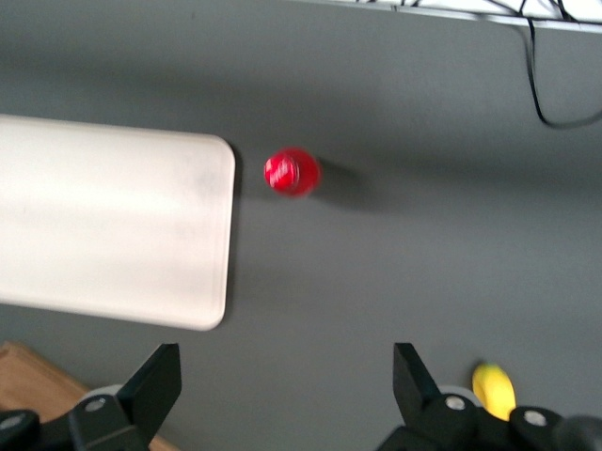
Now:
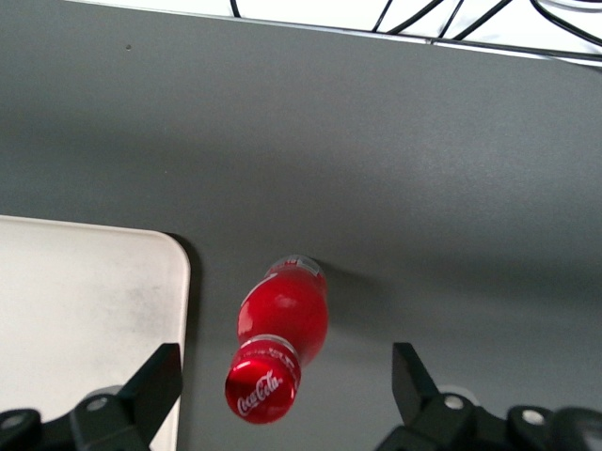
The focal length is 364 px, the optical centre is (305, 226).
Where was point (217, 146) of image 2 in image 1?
[252, 81]
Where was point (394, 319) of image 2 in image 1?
[367, 197]
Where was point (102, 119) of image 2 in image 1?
[177, 65]
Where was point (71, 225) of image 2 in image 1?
[159, 135]
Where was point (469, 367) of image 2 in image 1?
[417, 229]
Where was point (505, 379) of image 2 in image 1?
[440, 237]
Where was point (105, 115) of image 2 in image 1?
[179, 62]
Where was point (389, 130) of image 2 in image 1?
[365, 69]
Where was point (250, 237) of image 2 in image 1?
[273, 142]
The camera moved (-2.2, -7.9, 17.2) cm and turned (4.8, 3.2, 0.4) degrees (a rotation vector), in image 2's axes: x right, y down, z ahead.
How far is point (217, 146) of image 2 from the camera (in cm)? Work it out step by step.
In image 1: (252, 81)
Lens distortion: small
With the camera's turn undone = (252, 81) rotated by (-4.8, -3.2, -0.4) degrees = (232, 115)
Disparity in y = 115 - 146 = -31 px
Pixels from centre = 115 - 226 = -111 px
Depth = (focal length × move down - pixels from centre × move ahead) / disparity = (364 × (-7.9) - (-111) × 17.2) / (-31) = (-2875.6 - (-1909.2)) / (-31) = -966.4 / (-31) = 31.2 cm
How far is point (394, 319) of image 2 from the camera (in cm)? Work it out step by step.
In image 1: (367, 197)
Lens distortion: small
With the camera's turn undone = (367, 197) rotated by (-4.8, -3.2, -0.4) degrees = (346, 227)
Disparity in y = 227 - 319 = -92 px
Pixels from centre = 227 - 226 = 1 px
Depth = (focal length × move down - pixels from centre × move ahead) / disparity = (364 × (-7.9) - 1 × 17.2) / (-92) = (-2875.6 - 17.2) / (-92) = -2892.8 / (-92) = 31.4 cm
